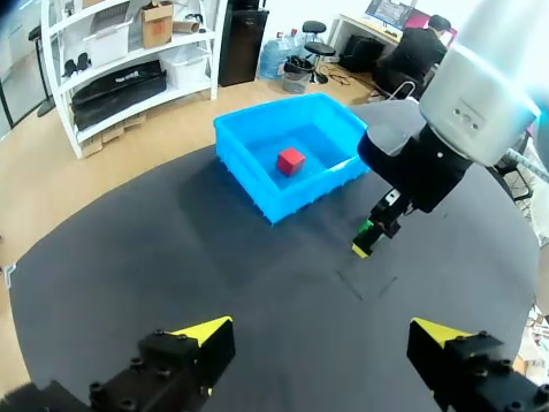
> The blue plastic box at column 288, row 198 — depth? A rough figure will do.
281mm
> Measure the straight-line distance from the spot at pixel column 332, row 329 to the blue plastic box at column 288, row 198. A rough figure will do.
163mm
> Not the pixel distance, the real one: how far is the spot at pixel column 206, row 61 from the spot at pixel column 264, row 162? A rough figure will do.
1529mm
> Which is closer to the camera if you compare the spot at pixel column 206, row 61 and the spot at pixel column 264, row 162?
The spot at pixel column 264, row 162
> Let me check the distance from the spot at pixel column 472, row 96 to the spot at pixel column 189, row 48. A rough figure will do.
1967mm
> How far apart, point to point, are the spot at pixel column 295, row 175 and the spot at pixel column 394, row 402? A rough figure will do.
354mm
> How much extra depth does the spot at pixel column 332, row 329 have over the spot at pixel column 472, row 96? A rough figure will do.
131mm
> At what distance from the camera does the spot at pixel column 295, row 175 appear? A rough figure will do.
376mm
